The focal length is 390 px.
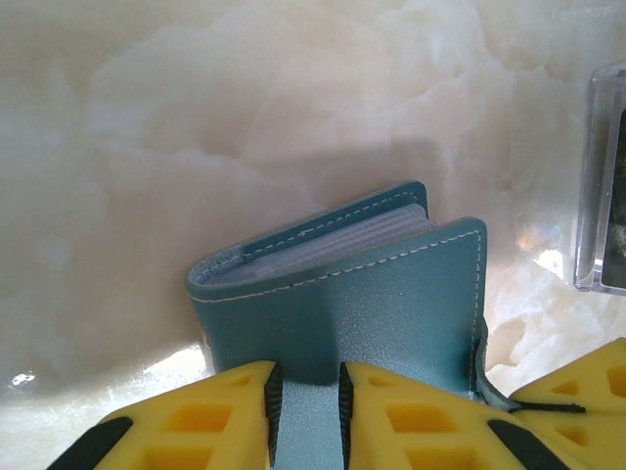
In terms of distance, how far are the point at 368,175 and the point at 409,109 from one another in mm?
23

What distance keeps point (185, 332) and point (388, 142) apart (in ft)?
0.26

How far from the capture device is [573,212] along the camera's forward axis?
0.573 ft

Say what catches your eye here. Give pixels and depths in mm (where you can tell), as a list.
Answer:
- dark credit card (616, 206): 168 mm
- clear plastic tray (592, 176)

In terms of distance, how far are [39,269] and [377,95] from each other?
93mm

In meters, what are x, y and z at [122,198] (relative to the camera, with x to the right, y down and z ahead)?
(-0.040, -0.009, 0.084)

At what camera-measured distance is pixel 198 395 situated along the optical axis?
0.234ft

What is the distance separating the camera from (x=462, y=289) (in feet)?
0.34

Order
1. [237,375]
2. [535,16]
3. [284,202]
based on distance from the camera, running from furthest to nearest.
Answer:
[535,16], [284,202], [237,375]

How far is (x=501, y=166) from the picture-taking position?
0.14m

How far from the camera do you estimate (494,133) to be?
0.14 m

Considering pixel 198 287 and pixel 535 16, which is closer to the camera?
pixel 198 287

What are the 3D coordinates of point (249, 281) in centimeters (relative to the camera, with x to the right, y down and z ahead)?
(-1.2, 0.9, 8.4)

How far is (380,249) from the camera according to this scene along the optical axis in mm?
90

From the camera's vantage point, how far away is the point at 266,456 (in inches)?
3.29

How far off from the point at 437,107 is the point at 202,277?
8.7 cm

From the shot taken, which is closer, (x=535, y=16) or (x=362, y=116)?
(x=362, y=116)

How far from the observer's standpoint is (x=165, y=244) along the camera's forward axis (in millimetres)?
91
